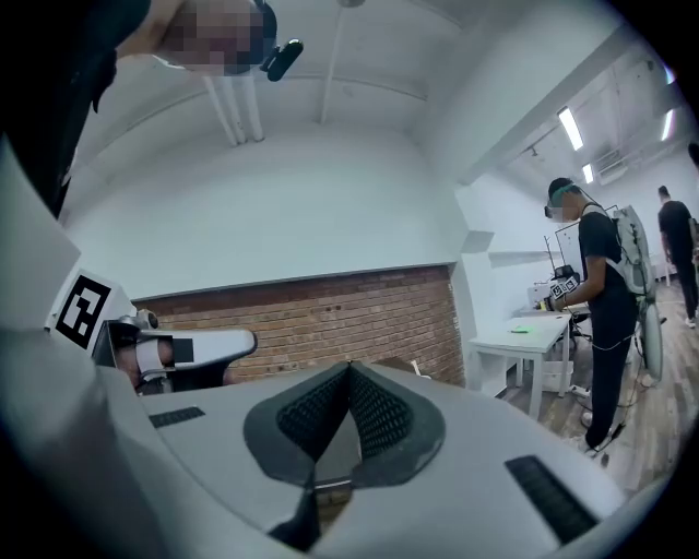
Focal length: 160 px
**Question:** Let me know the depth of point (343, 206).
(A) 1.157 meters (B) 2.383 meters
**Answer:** (A)

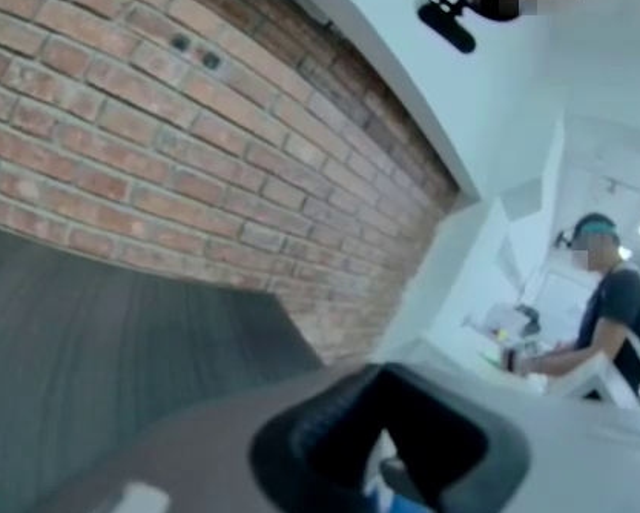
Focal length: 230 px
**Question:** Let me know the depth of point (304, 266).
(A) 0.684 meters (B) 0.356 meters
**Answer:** (A)

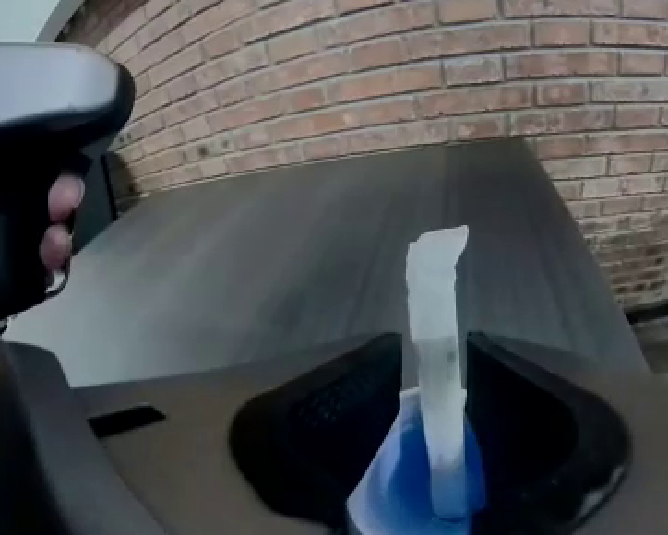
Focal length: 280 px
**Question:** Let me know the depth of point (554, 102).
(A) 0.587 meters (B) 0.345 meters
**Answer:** (B)

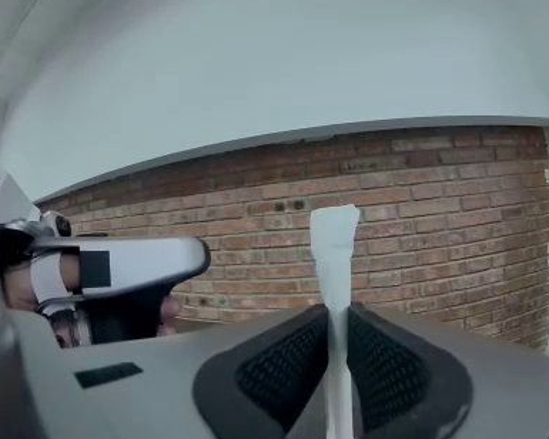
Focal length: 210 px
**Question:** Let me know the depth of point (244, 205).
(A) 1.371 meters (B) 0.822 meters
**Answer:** (B)

